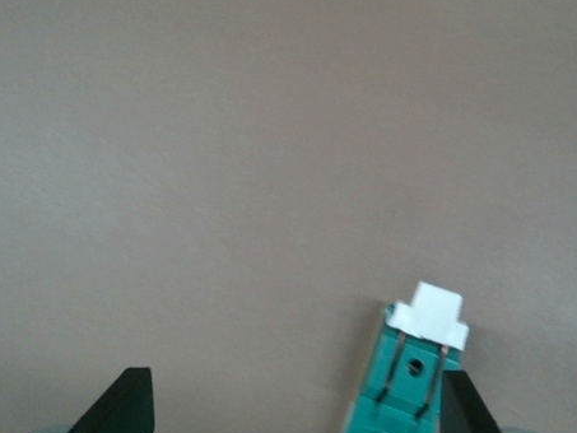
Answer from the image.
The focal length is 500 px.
<question>Given point (x=558, y=150) and the lever, return the one farther from the camera. Write "missing" for anything that's not in the picture.</question>
<answer>point (x=558, y=150)</answer>
<question>Do you have the load switch in sight? Yes or no?</question>
<answer>Yes</answer>
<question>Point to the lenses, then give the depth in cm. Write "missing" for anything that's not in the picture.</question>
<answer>missing</answer>
<question>What is the depth value of point (x=368, y=45), in cm?</question>
<answer>34.5</answer>
